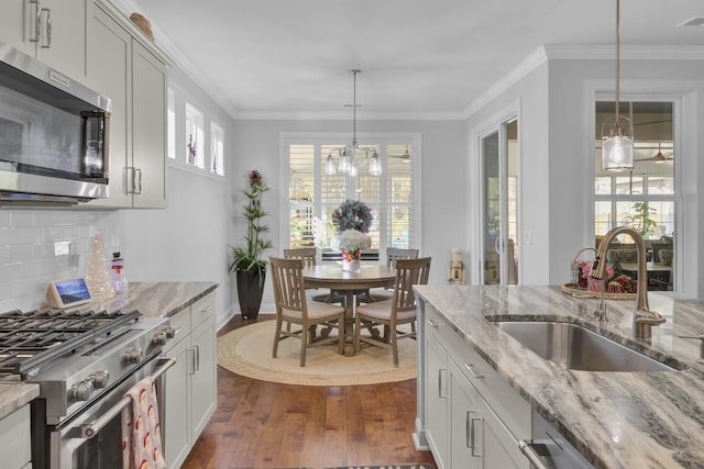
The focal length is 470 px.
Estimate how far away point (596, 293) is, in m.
2.320
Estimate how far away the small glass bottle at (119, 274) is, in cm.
262.1
